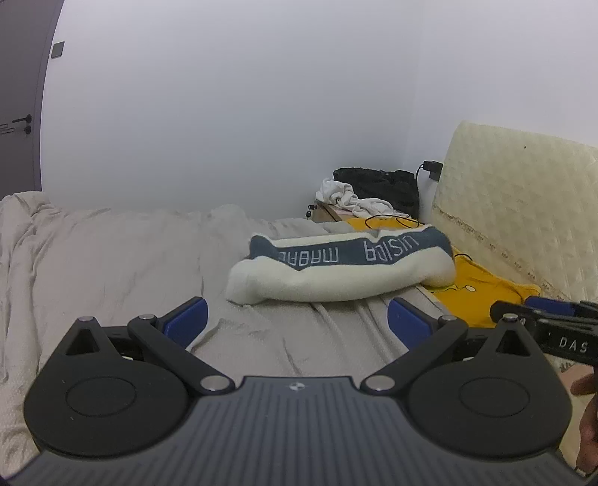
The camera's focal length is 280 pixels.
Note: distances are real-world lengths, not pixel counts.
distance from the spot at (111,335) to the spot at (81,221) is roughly 41.0 inches
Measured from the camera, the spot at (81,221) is 31.2 inches away.
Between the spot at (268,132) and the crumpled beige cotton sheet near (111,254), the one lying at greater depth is the spot at (268,132).
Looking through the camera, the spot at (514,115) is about 30.1 inches away.
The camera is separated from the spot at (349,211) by 49.2 inches.
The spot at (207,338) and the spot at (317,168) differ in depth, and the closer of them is the spot at (207,338).
